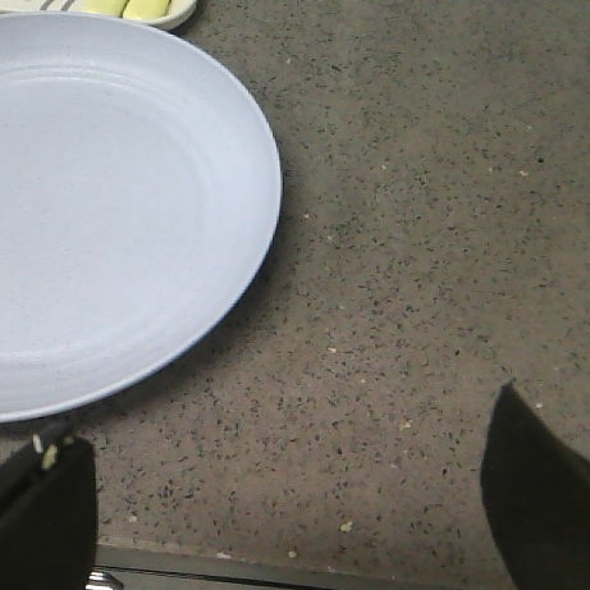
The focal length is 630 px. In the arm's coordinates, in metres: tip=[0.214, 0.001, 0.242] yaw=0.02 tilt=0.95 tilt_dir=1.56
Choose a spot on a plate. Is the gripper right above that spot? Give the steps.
Plate: pixel (76, 178)
Going straight down, the gripper lands at: (275, 586)
Gap right in the image ≈ -0.096 m
Gap up in the image ≈ 0.183 m
Image right, in the arm's axes = (cos(yaw), sin(yaw)) = (cos(0.02), sin(0.02)) = (1.000, 0.020)
Image up, in the arm's axes = (-sin(yaw), cos(yaw)) = (-0.020, 1.000)
Move = gap right · image right + gap up · image up = -0.096 · (1.000, 0.020) + 0.183 · (-0.020, 1.000) = (-0.100, 0.181) m
Target = tip + move = (0.214, 0.001) + (-0.100, 0.181) = (0.114, 0.182) m
Distance to move = √((-0.100)² + 0.181²) = 0.207 m
Lined up (within 0.02 m)? 0.207 ≥ 0.02, so no
